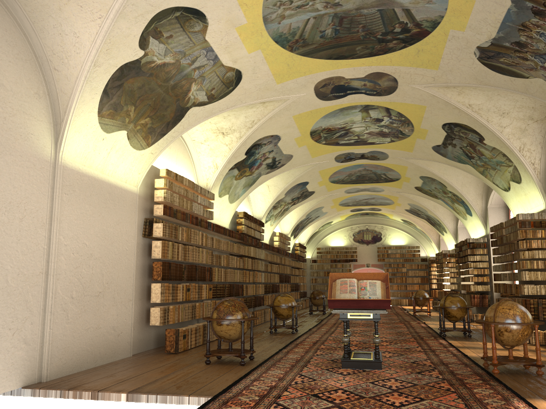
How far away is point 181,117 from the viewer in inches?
477

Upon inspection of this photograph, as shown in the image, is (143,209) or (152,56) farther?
(143,209)

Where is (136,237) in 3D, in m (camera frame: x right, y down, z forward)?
(-3.45, 0.59, 11.97)

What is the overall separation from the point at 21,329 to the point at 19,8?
548 cm

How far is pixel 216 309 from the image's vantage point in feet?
34.6

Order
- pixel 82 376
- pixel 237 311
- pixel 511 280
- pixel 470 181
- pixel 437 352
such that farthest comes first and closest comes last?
pixel 470 181 → pixel 511 280 → pixel 437 352 → pixel 237 311 → pixel 82 376

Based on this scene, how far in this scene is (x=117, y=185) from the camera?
1111 centimetres

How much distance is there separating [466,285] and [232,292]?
459 inches

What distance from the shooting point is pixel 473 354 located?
11.6m

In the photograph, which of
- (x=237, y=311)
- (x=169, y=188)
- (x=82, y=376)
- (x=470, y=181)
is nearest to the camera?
(x=82, y=376)

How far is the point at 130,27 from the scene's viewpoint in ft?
28.2

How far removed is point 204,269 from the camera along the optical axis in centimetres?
1512

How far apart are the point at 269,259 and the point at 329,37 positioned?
15183 mm

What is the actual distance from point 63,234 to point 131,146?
297cm

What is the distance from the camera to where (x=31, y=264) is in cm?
835

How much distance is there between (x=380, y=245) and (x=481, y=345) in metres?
26.9

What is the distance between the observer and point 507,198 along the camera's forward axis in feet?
57.0

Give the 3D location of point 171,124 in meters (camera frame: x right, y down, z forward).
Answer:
(-2.57, -2.28, 12.02)

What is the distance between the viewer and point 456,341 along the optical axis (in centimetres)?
1449

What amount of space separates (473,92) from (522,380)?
798 cm

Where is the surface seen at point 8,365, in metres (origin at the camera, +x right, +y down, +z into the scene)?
(-4.34, 2.49, 7.76)

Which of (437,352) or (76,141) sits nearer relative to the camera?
(76,141)

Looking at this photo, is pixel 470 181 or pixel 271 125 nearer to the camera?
pixel 271 125
